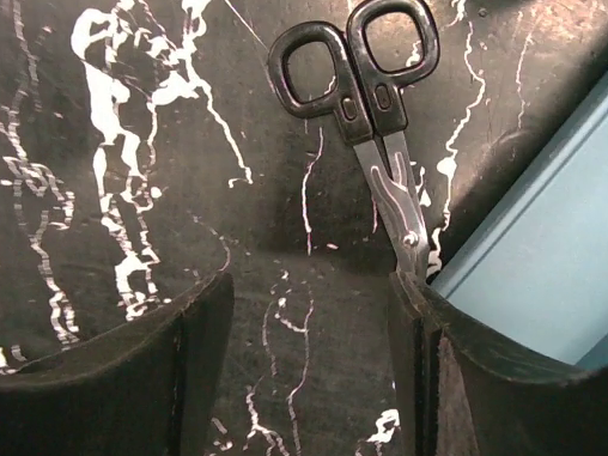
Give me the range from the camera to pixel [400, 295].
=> 4.9 inches.
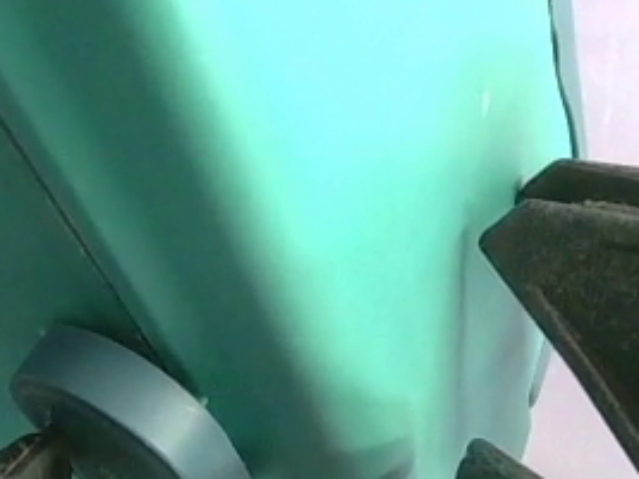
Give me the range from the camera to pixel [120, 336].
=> 5.0 inches.
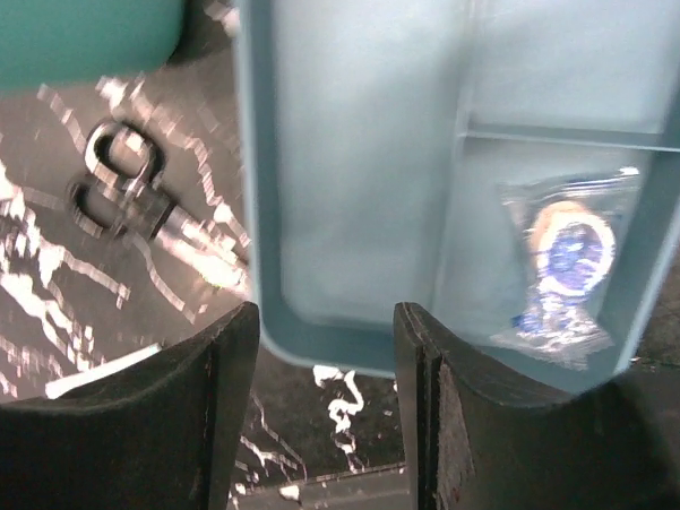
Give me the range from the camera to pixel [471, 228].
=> 7.4 inches.
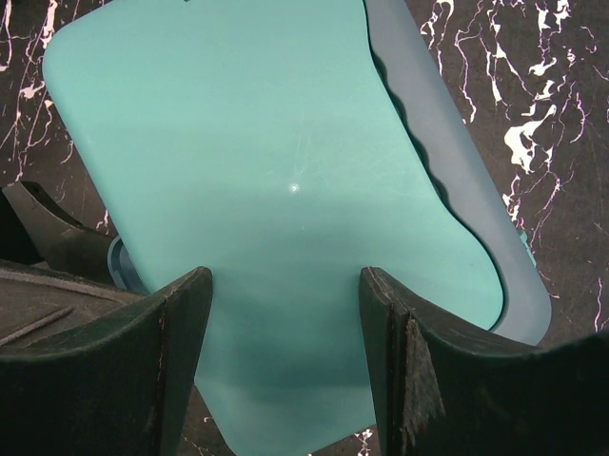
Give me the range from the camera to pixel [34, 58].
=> 12.0 inches.
